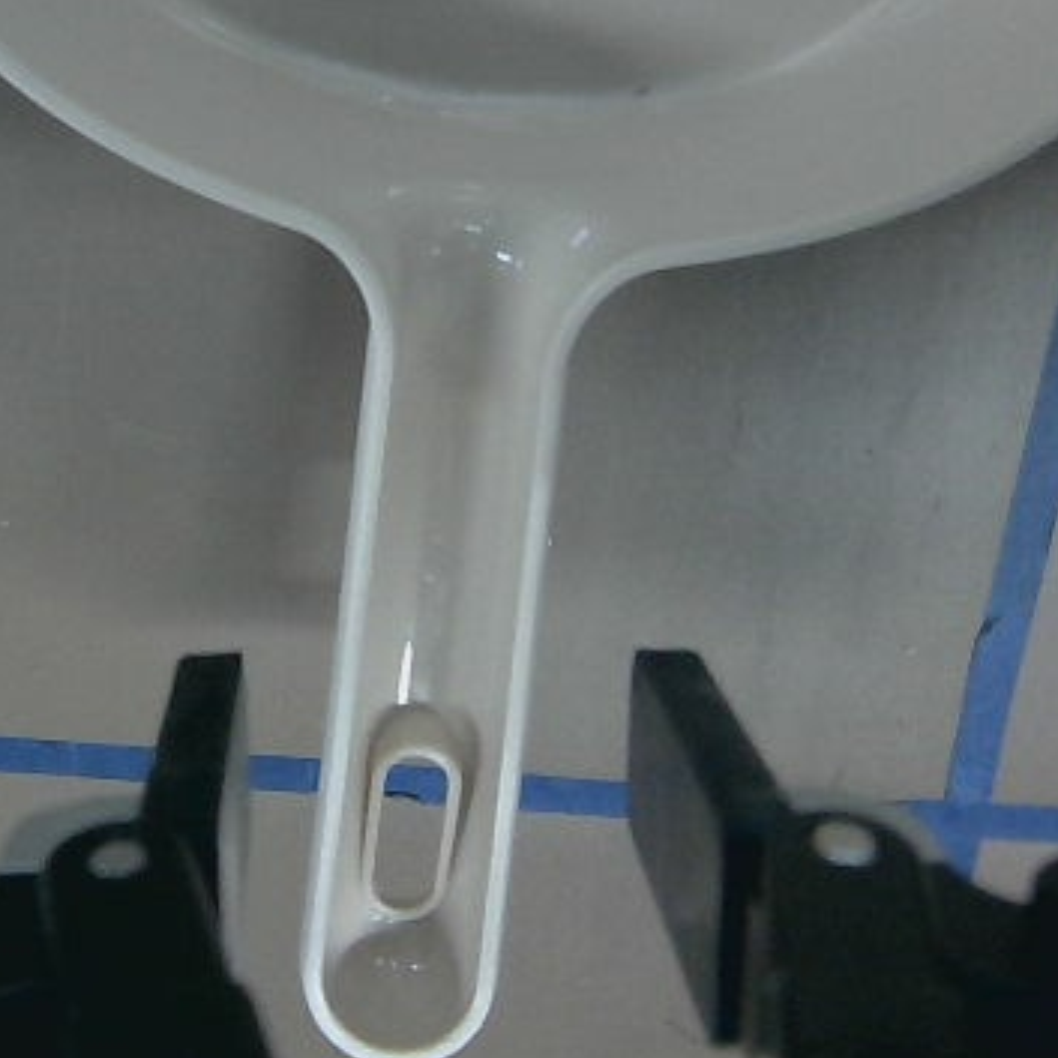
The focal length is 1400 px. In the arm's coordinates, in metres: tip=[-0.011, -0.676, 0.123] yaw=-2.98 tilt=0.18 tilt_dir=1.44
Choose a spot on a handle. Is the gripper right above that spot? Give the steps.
Handle: pixel (478, 304)
Going straight down, the gripper lands at: (447, 516)
Offset right in the image ≈ 0.004 m
Offset up in the image ≈ 0.029 m
Image right, in the arm's axes = (cos(yaw), sin(yaw)) = (cos(-2.98), sin(-2.98)) = (-0.987, -0.161)
Image up, in the arm's axes = (-sin(yaw), cos(yaw)) = (0.161, -0.987)
Move = offset right * image right + offset up * image up = 0.004 * (-0.987, -0.161) + 0.029 * (0.161, -0.987) = (0.001, -0.029) m
New position = tip + move = (-0.011, -0.676) + (0.001, -0.029) = (-0.010, -0.705) m
Length of the move = sqrt(0.001^2 + (-0.029)^2) = 0.029 m
Lined up (within 0.02 m)? 0.029 >= 0.02, so no
